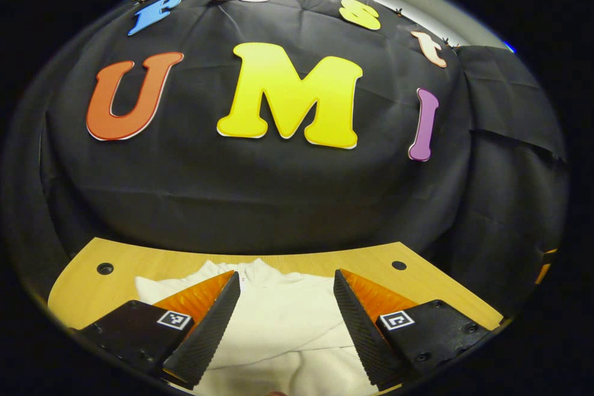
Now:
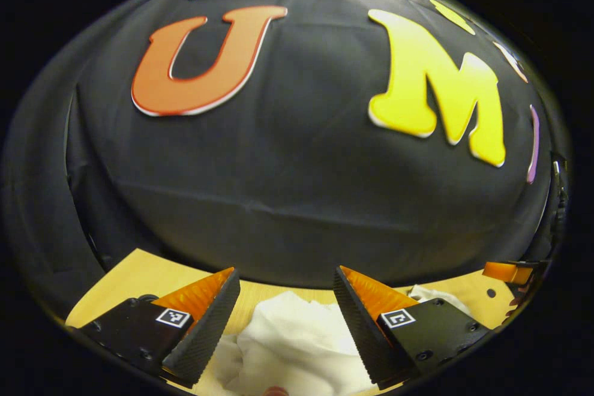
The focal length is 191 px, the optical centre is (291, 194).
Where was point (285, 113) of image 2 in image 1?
[173, 136]
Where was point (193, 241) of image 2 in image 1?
[131, 223]
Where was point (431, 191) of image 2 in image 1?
[272, 173]
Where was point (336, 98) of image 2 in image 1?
[200, 123]
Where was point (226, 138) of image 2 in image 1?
[144, 153]
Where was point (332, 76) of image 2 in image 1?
[198, 109]
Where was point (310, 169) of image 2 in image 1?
[188, 167]
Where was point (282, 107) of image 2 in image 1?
[171, 132]
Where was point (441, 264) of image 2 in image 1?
[316, 232]
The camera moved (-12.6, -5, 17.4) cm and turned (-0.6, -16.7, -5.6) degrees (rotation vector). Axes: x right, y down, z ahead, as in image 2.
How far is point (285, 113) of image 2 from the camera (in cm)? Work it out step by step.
Same point in image 1: (173, 136)
Lens distortion: too large to triangulate
Estimated depth ≈ 22.4 cm
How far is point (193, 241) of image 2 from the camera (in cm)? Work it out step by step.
Same point in image 1: (131, 223)
Lens distortion: too large to triangulate
Estimated depth ≈ 29.9 cm
